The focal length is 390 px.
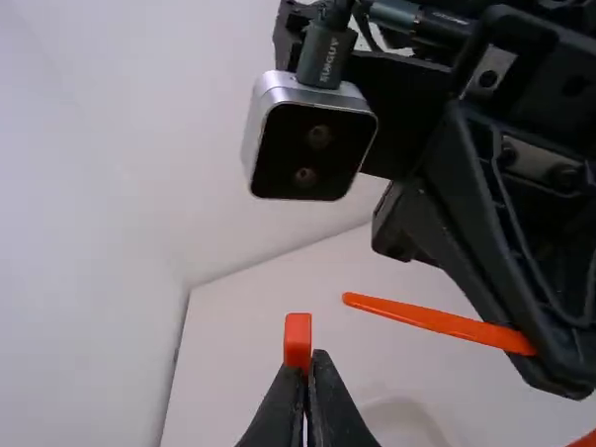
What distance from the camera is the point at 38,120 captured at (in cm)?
65.6

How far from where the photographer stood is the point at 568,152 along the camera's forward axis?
0.402 ft

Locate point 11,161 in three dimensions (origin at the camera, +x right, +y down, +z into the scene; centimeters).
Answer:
(-40.9, -8.8, 55.4)

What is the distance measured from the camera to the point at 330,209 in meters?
0.947

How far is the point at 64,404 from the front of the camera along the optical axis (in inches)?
18.22

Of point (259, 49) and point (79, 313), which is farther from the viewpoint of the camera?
point (259, 49)

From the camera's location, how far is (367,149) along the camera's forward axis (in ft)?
0.460

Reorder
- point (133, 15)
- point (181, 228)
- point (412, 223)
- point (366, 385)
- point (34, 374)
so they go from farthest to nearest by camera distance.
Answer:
point (181, 228) > point (133, 15) > point (366, 385) > point (34, 374) > point (412, 223)

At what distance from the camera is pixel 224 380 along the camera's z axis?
0.656 metres

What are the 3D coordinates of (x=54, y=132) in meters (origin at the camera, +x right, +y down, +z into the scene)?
(-0.430, -0.162, 0.689)

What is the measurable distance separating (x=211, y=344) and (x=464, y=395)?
18.44 inches

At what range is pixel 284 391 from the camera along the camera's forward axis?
7.1 cm

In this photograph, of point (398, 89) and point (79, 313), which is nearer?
point (398, 89)

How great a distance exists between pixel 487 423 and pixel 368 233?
20.73 inches

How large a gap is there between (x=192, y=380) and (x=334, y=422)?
69.9 cm

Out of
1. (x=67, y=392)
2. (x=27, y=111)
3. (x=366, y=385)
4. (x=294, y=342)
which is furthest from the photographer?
(x=27, y=111)

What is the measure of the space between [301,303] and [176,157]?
415mm

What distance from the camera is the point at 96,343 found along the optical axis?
0.565 m

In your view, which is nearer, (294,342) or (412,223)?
(294,342)

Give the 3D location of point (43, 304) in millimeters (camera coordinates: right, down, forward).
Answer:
(-330, 105, 501)

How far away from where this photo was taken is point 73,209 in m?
0.651

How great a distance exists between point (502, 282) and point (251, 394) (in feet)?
1.918

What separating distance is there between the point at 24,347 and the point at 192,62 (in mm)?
580
